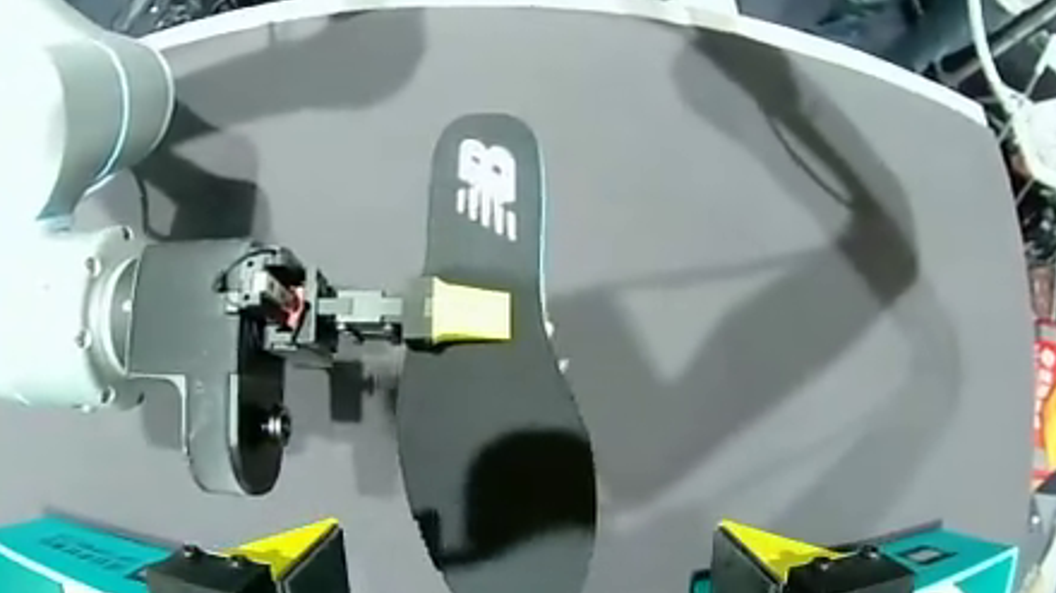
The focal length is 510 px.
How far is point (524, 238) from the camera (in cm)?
24.4
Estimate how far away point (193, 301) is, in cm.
17.7
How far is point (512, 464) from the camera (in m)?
0.22
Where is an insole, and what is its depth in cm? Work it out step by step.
Location: (498, 459)
Edge pixels: (398, 390), (556, 363)
Apparent span = sqrt((556 - 398)**2 + (390 - 363)**2) = 160 px
True span ~ 7.3 cm
Distance = focal length * true span / apparent span = 510 * 7.3 / 160 = 23.3 cm
